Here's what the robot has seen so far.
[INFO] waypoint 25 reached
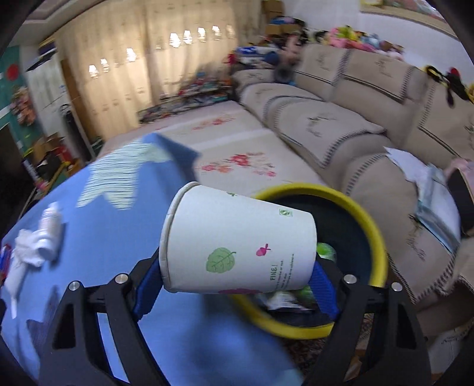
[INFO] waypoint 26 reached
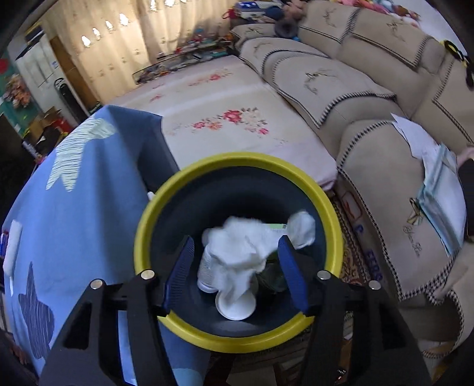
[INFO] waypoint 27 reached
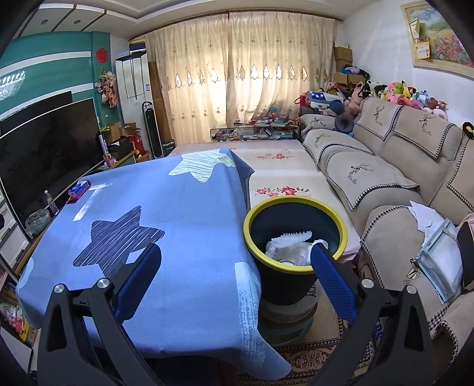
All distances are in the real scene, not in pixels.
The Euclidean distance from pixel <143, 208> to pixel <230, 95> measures 109.0 inches.
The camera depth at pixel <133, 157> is 85.2 inches.
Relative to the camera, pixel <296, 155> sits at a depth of 76.9 inches.
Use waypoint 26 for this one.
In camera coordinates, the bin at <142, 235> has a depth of 7.7 inches.
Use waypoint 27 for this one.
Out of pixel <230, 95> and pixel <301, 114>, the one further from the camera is pixel <230, 95>.
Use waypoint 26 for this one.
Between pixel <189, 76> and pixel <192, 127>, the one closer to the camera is pixel <192, 127>.
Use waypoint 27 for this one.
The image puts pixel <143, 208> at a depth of 15.8 inches.
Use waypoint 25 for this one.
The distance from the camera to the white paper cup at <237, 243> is 3.5 inches.
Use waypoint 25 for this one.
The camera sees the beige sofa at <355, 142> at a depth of 28.8 inches.
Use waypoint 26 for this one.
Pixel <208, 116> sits 43.0 inches from the camera.
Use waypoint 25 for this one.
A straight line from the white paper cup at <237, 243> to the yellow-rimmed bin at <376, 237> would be 9.2 inches long.
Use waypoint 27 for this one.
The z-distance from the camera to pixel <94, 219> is 14.6 inches.
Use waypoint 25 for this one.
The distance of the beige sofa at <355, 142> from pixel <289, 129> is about 18.3 inches.
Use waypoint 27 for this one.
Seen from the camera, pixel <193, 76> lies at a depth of 96.2 inches.
